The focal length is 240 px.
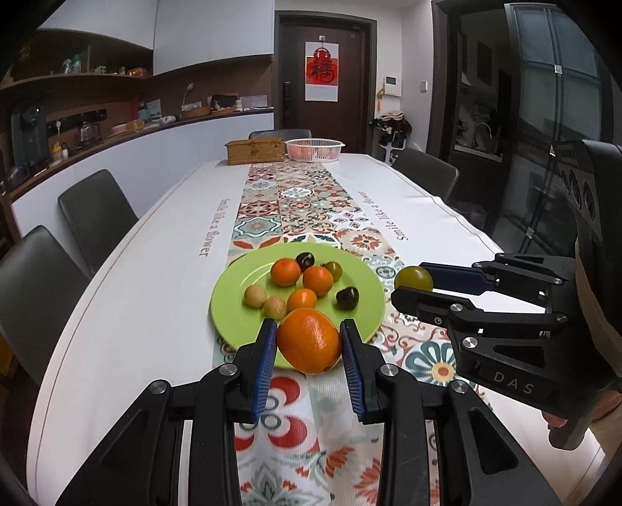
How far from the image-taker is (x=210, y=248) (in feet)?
1.376

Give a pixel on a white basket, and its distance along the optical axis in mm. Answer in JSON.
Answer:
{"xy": [315, 150], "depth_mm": 920}

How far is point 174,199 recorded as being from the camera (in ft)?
2.118

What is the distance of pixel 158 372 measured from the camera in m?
0.215

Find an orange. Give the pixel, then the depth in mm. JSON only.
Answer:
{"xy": [309, 341], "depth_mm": 103}

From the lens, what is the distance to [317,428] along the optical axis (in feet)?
0.598

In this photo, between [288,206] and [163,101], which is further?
[163,101]

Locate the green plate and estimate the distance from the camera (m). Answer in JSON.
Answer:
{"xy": [233, 288], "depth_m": 0.311}

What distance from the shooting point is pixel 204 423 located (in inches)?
2.05

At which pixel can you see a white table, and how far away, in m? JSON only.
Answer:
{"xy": [156, 273], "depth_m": 0.360}

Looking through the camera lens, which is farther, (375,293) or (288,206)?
(288,206)

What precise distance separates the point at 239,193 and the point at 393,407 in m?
0.687

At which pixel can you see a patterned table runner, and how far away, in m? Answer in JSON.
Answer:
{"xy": [299, 202], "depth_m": 0.586}

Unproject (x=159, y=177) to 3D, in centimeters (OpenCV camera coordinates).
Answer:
(-108.6, -63.6, 141.8)

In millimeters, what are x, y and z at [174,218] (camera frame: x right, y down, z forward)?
(-337, -115, 530)

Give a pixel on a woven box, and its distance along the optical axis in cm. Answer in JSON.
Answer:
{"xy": [255, 153], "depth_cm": 94.6}

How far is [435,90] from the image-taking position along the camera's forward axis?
52.70 inches

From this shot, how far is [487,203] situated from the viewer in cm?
199.9

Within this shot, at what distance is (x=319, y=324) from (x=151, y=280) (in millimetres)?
357

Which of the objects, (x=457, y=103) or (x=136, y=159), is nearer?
(x=136, y=159)

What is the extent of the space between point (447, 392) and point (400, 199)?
649 millimetres

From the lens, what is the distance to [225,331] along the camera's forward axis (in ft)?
0.813

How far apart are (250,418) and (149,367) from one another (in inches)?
9.41
